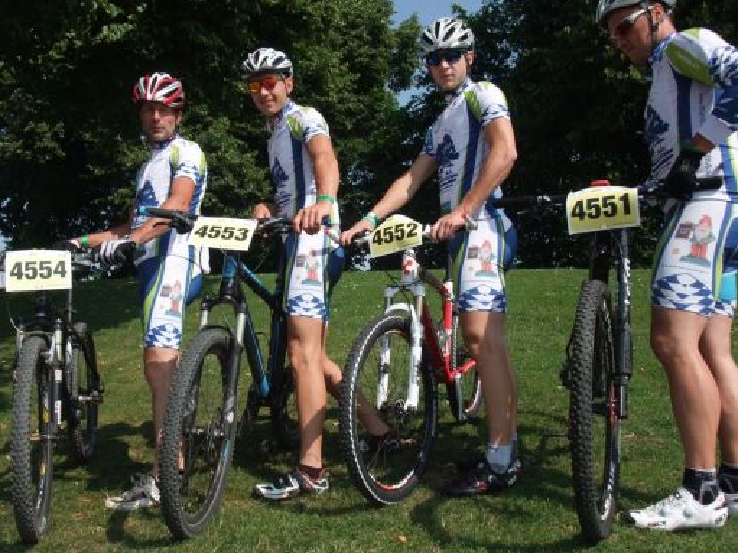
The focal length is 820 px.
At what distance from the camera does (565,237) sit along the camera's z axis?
101 feet

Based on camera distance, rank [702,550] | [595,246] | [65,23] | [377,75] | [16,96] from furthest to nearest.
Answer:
[377,75] > [16,96] > [65,23] > [595,246] > [702,550]

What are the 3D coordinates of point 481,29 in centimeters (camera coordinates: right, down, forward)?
(417, -915, 3062)

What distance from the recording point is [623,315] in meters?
3.74

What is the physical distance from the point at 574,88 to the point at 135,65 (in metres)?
15.7

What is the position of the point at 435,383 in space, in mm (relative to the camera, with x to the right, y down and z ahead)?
(380, 612, 4689)

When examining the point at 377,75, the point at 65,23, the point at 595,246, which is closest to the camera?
the point at 595,246

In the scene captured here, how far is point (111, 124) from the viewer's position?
13610mm

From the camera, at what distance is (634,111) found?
2373 cm

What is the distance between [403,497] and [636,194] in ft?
6.35

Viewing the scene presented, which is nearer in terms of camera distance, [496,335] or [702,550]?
[702,550]

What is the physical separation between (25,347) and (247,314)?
1.14 metres

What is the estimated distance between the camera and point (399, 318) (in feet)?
14.2

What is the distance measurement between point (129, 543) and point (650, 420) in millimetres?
3605

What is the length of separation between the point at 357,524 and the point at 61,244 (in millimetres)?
2237

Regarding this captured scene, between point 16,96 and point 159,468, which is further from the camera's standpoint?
point 16,96

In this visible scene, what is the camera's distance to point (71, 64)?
12276mm

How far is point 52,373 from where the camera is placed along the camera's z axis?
4.27 meters

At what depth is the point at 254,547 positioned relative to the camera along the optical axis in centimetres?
377

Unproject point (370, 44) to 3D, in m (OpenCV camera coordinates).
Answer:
(0.06, -9.72, 34.50)

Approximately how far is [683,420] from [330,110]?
2877 cm

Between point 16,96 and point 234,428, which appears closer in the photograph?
point 234,428

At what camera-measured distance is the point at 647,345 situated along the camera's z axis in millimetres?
8376
